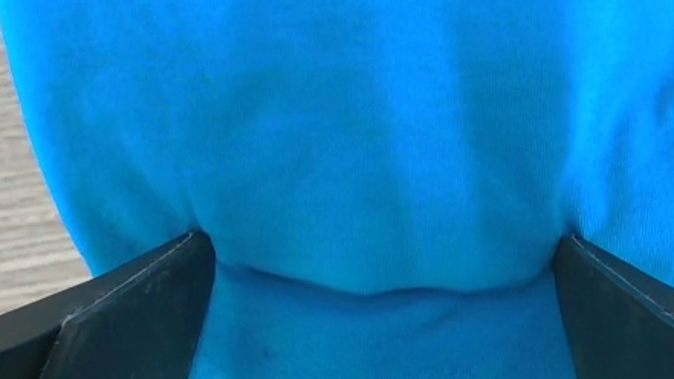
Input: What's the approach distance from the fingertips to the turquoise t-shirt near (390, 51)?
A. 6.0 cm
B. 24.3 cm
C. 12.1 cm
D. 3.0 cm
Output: D
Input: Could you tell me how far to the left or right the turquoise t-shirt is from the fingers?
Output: 0.3 cm right
